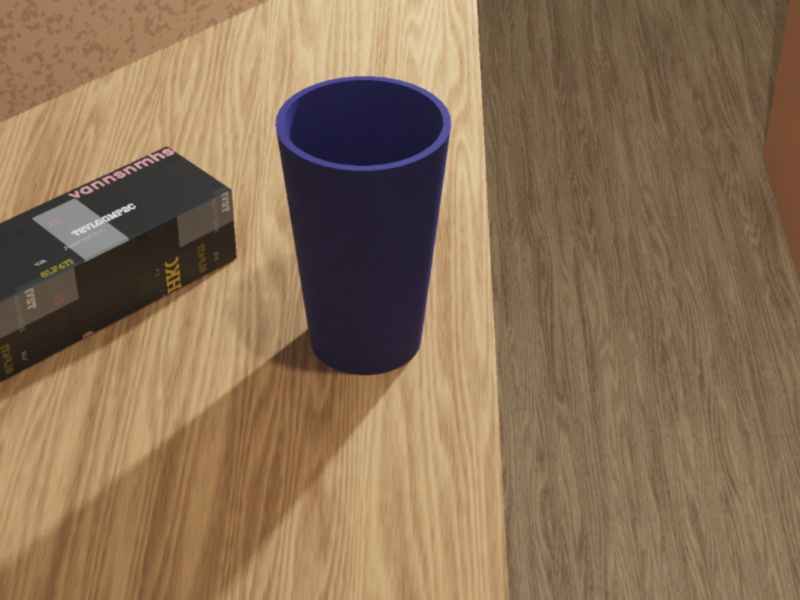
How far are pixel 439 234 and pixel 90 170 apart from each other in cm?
17.0

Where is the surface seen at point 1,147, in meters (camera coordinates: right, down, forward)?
(-0.190, -0.073, 0.772)

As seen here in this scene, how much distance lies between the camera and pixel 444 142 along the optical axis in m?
0.587

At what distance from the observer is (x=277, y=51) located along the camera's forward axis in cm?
84.4

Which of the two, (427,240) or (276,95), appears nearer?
(427,240)

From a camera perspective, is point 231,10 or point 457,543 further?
point 231,10

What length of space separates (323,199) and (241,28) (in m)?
0.303

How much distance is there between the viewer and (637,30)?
2761 mm

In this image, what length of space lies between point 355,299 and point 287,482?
74 mm

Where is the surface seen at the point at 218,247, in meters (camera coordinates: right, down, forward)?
(-0.078, -0.022, 0.692)

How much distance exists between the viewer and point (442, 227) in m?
0.723

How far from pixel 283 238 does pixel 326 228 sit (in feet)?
0.406

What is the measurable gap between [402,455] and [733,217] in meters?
1.800

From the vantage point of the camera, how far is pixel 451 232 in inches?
28.35

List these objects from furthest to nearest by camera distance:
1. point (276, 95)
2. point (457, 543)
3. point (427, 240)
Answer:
point (276, 95) > point (427, 240) > point (457, 543)

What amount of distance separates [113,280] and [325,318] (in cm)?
9.3

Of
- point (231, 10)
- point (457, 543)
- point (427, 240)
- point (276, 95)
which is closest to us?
point (457, 543)

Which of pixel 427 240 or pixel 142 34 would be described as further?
pixel 142 34

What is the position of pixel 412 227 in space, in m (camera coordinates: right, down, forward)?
(0.005, -0.027, 0.599)

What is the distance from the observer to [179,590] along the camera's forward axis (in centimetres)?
55.7

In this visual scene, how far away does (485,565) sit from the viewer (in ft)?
1.858

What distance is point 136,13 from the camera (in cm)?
82.2

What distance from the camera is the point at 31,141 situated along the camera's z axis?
0.776 meters
